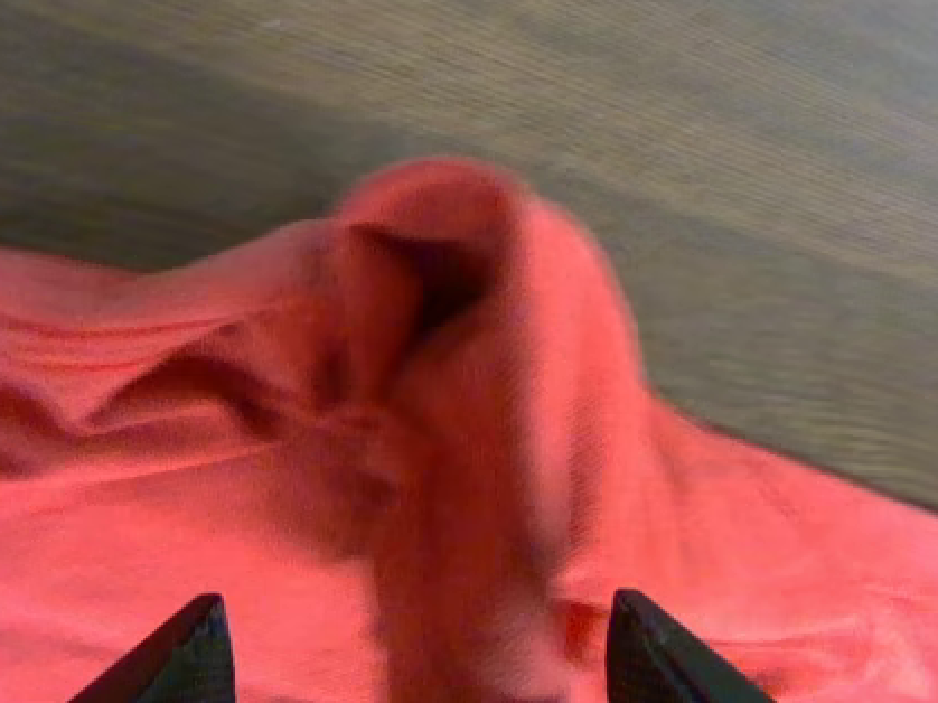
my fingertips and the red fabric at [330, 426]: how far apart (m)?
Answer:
Distance is 0.070m.
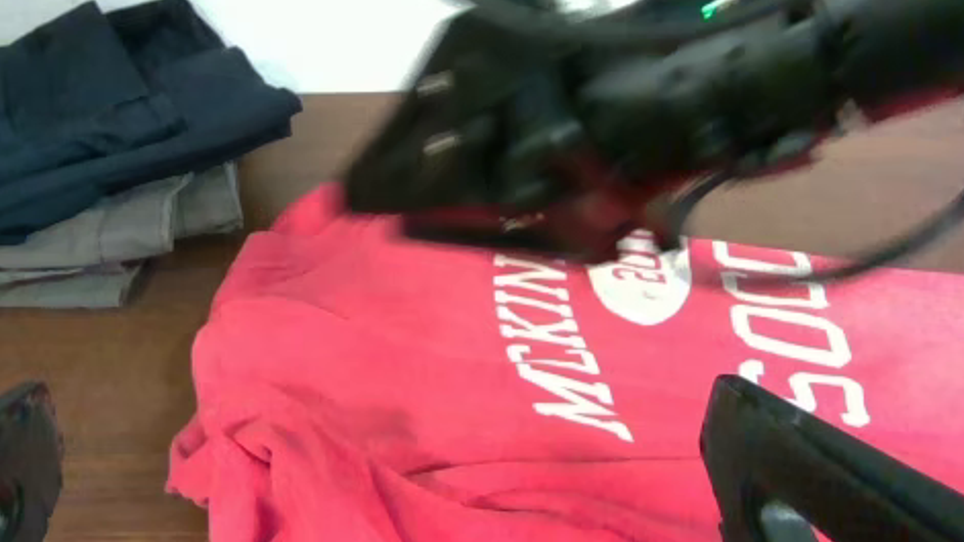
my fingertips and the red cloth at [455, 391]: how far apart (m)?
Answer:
Distance is 0.216m.
